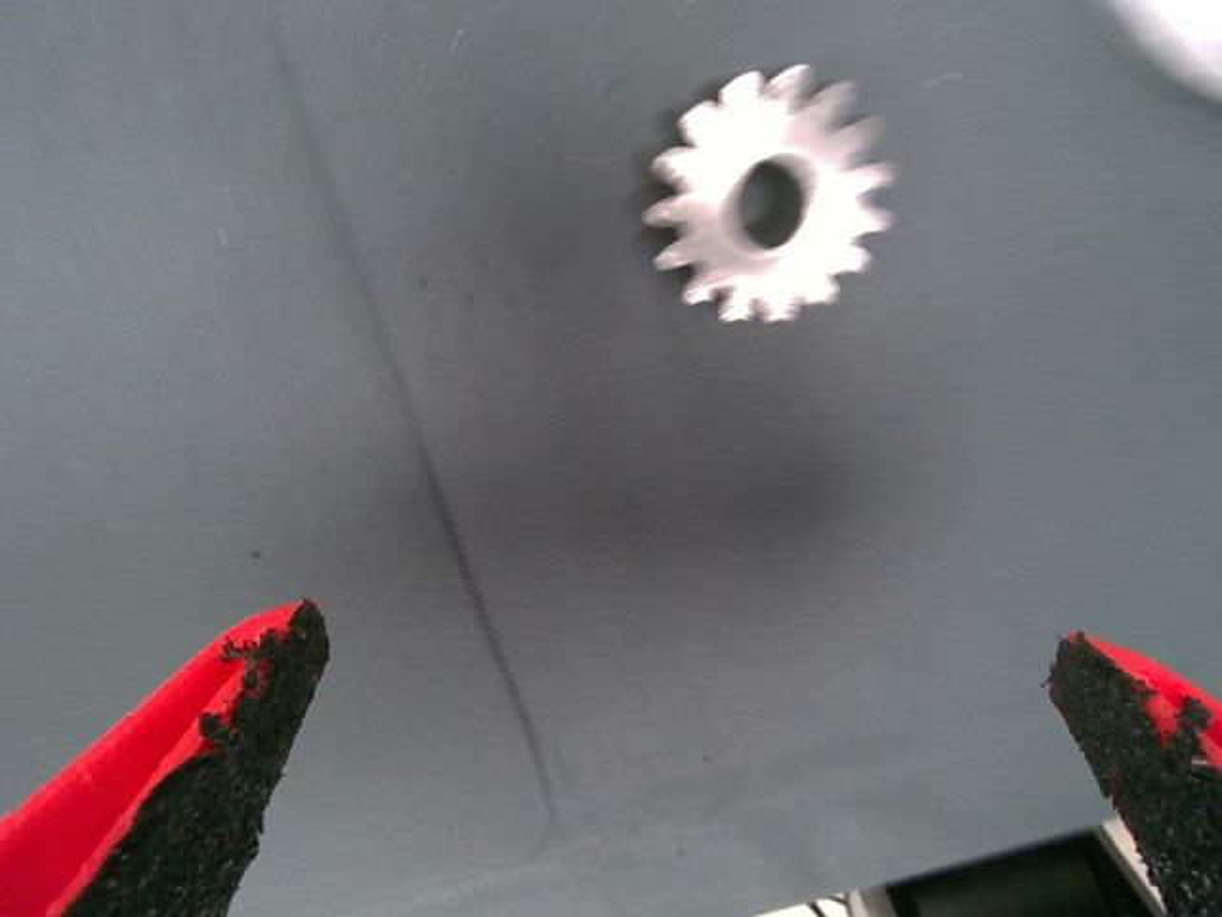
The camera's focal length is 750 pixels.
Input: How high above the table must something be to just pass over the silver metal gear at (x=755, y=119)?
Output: Approx. 2.5 centimetres
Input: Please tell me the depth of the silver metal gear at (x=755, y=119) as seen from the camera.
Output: Approx. 12.2 centimetres
